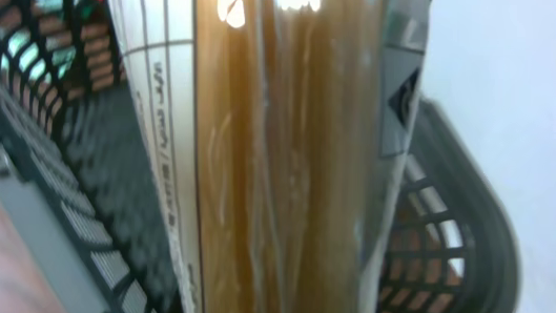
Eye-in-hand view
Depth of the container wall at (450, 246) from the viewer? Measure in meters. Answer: Depth: 0.315m.
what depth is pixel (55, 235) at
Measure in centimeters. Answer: About 15.8cm from the camera.
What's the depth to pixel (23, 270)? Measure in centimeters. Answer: I'd say 35.5cm.
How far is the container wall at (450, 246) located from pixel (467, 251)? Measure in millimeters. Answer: 18mm or so.
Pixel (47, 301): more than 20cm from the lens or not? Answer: Yes
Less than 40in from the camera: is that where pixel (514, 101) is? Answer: Yes
